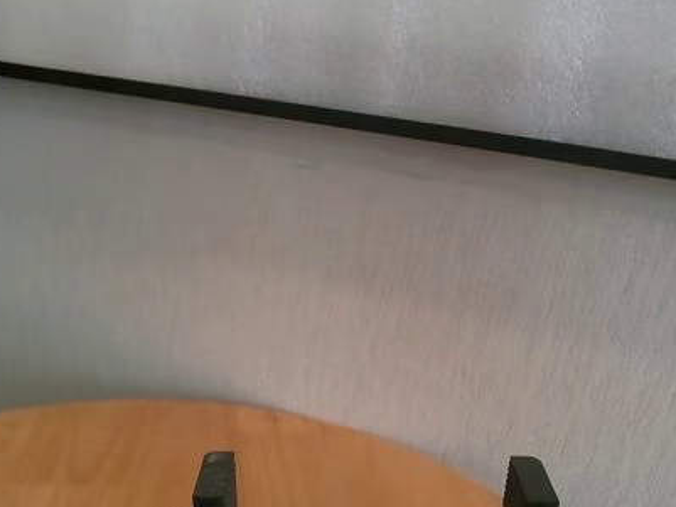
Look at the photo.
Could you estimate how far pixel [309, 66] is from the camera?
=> 44.9 centimeters
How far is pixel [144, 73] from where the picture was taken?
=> 47.9 centimeters
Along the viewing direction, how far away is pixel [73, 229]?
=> 57.3 centimeters
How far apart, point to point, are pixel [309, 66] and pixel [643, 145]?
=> 21.4 centimeters
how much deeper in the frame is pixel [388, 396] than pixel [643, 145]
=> 12.1 centimeters
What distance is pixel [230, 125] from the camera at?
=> 50.3 centimeters
